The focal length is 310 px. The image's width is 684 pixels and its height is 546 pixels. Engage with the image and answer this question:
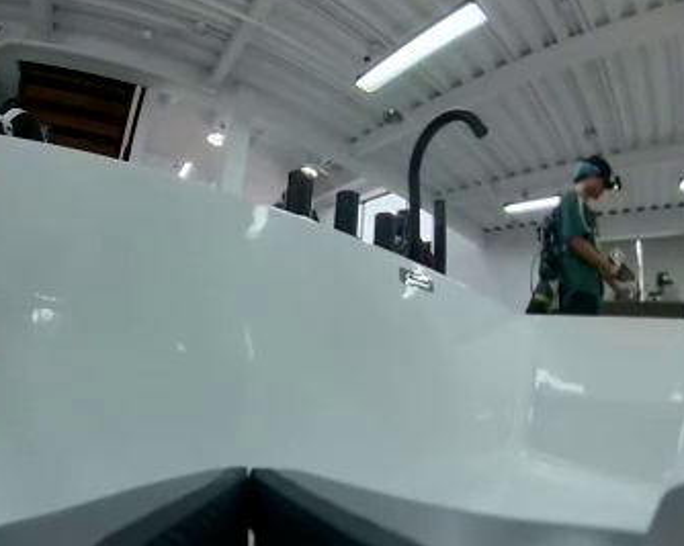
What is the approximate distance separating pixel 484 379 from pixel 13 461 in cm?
89.2

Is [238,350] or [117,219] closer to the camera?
[117,219]

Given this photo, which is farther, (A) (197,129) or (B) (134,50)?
(A) (197,129)

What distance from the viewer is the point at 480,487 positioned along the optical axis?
69.2 cm

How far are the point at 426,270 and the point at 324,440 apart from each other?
393 millimetres

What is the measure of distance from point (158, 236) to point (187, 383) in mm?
161

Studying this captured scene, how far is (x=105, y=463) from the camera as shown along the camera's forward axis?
7.53 inches

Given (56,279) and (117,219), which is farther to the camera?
(117,219)

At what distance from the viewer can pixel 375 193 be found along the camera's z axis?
15.635ft

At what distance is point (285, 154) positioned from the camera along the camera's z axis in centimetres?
401.7

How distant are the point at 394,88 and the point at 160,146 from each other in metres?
2.62

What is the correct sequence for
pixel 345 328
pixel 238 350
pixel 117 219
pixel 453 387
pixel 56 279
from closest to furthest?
pixel 56 279
pixel 117 219
pixel 238 350
pixel 345 328
pixel 453 387

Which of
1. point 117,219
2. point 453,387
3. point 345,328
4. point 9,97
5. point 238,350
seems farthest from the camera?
point 9,97

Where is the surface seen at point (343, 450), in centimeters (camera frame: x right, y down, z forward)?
(1.3, 24.7, 39.9)

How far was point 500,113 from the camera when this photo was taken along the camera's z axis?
3368 mm

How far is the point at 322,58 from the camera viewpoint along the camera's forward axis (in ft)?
9.00

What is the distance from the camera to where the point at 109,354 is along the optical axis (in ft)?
0.73

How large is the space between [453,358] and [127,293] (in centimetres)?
62.3

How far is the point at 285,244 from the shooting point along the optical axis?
1.325 feet

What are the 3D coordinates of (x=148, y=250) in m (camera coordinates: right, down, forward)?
(-0.193, -0.028, 0.274)

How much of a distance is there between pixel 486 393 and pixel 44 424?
875 millimetres

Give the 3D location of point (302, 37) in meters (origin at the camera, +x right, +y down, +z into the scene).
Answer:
(-0.222, -2.121, 2.505)

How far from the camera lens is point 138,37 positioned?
211.4 cm
